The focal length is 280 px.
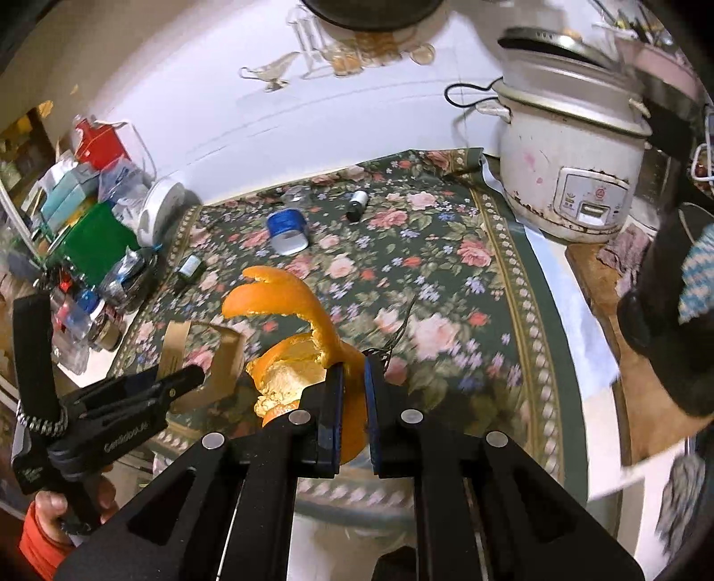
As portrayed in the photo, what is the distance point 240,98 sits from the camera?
0.424 m

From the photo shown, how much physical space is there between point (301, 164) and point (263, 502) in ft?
1.971

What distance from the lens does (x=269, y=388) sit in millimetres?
130

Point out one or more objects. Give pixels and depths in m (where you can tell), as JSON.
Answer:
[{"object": "orange peel", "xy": [290, 340], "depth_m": 0.135}, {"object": "white rice cooker", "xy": [571, 170]}]

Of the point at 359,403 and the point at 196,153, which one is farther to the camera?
the point at 196,153

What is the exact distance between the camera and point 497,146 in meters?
0.429

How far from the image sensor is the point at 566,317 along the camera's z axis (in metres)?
0.243

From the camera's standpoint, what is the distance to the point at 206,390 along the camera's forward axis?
213mm

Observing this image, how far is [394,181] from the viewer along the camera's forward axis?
51.8 cm

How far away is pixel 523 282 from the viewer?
0.959ft

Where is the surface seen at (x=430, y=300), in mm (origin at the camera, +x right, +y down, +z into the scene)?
(97, 6, 316)

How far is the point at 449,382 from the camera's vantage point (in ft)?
0.810

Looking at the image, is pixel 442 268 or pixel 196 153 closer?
pixel 442 268

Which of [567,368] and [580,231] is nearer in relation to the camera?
[567,368]

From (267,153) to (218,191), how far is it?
186mm

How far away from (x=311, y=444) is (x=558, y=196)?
37.3 cm

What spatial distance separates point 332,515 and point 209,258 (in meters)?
0.515

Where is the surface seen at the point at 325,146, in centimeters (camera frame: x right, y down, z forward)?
(-4.8, -30.2, 50.2)
